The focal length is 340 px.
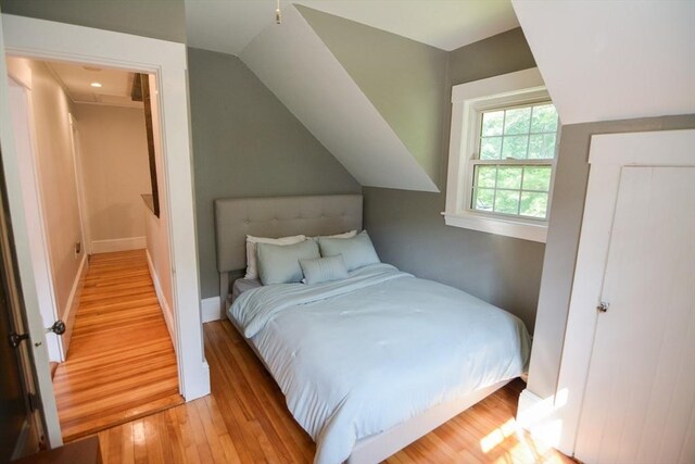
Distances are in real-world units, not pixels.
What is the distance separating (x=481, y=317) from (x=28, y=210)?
315 centimetres

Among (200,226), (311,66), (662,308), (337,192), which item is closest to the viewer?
(662,308)

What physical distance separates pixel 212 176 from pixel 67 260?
5.69 feet

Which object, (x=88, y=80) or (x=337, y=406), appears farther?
(x=88, y=80)

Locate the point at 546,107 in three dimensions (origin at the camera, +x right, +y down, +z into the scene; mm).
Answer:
(1370, -859, 2357)

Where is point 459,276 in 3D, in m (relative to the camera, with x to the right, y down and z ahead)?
(0.97, 0.38, 2.96)

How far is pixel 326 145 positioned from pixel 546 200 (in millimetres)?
2162

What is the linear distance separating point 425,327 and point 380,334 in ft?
0.96

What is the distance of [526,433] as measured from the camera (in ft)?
6.66

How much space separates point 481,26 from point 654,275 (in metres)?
1.86

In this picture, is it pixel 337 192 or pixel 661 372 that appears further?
pixel 337 192

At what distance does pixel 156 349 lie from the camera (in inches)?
109

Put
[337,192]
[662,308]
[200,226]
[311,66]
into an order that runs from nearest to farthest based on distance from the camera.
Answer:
[662,308], [311,66], [200,226], [337,192]

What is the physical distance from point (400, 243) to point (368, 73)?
170 centimetres

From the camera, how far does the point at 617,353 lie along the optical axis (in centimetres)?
164

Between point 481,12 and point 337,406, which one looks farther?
point 481,12

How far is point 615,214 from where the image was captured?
1.60m

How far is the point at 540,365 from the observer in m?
1.99

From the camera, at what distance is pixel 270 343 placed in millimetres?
2141

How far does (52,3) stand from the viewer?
1.55m

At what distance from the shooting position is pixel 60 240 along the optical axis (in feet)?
10.1

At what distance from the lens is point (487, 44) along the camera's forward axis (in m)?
2.55

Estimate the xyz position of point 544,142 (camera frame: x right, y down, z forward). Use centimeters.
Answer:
(138, -62, 240)
